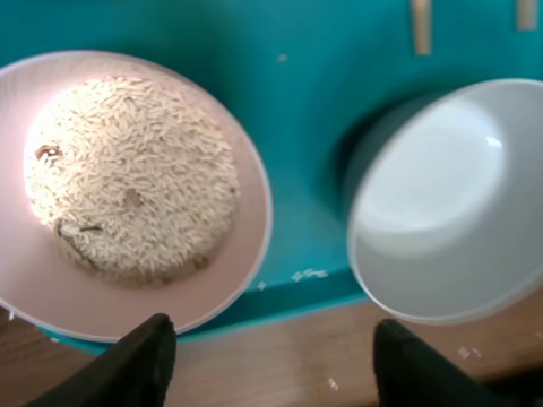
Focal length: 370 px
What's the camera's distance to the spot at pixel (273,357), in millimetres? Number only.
249
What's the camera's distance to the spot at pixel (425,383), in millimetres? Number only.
65
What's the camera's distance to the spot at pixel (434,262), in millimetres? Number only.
213
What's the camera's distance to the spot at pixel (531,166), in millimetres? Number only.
182
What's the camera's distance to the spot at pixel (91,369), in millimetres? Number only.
65
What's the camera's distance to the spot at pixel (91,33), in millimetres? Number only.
154
